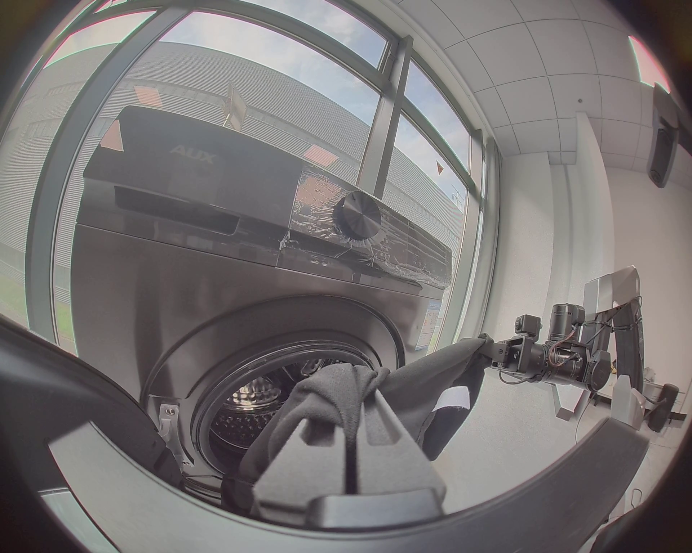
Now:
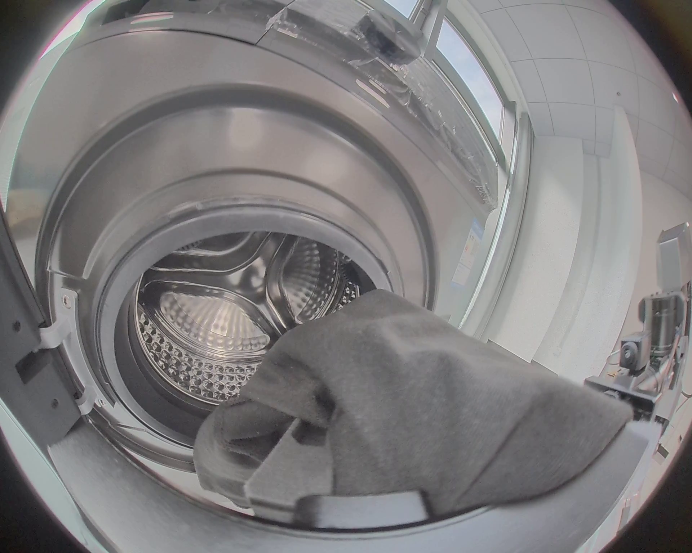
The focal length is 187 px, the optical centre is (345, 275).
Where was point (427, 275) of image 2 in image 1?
[395, 350]
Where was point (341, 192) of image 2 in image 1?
[334, 328]
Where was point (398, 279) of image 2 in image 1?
[374, 359]
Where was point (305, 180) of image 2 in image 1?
[313, 329]
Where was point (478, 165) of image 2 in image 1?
[430, 267]
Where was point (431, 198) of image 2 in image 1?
[391, 310]
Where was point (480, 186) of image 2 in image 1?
[432, 280]
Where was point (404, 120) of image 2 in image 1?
[369, 274]
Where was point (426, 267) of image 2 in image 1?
[393, 347]
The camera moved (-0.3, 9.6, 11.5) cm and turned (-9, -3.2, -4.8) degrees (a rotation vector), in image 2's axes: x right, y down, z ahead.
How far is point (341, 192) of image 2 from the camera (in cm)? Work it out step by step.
Match in image 1: (334, 328)
Lens distortion: small
With the camera's turn undone = (334, 328) rotated by (9, 3.2, 4.8) degrees = (342, 297)
Disparity in y = 297 - 192 = 105 px
Pixels from centre = 297 - 275 = 22 px
Depth = (focal length * move down - pixels from centre * move ahead) / disparity = (187 * 9.6 - 22 * 11.5) / 105 = (1795.2 - 253) / 105 = 1542.2 / 105 = 14.7 cm
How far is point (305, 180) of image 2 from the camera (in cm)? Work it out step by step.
Match in image 1: (313, 329)
Lens distortion: too large to triangulate
Estimated depth: about 12.2 cm
